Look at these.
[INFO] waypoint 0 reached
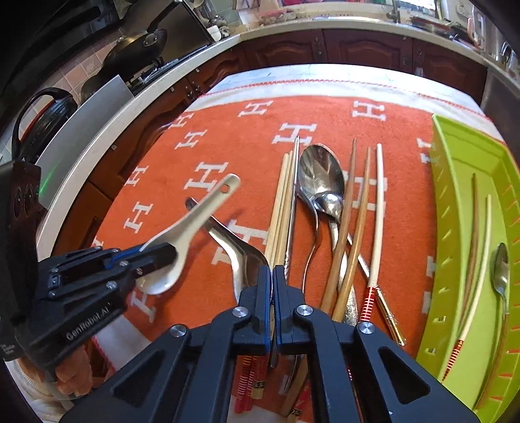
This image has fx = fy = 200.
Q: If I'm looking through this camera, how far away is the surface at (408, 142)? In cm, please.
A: approximately 17.4 cm
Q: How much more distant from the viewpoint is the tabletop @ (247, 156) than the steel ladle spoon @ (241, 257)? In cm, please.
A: approximately 6.8 cm
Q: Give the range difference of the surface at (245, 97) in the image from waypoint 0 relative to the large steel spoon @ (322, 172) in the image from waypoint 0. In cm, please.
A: approximately 15.5 cm
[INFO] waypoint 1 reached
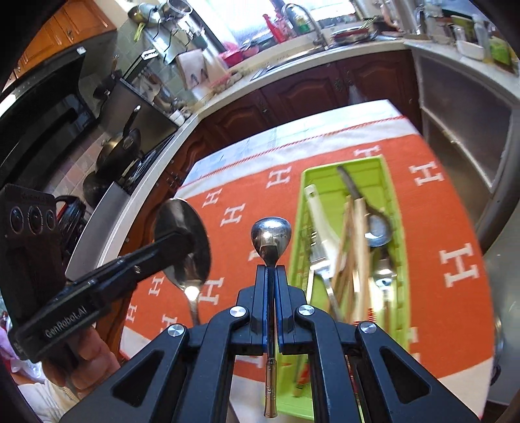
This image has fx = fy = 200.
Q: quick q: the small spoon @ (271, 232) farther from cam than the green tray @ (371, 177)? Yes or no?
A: no
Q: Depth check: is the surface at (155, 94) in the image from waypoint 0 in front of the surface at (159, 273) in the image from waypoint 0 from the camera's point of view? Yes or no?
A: no
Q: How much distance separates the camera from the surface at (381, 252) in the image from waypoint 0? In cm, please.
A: approximately 13.2 cm
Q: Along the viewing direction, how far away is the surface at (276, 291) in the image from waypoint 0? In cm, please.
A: approximately 9.3 cm
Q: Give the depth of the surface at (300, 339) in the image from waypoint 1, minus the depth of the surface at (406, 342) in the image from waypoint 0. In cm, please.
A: -2.8 cm
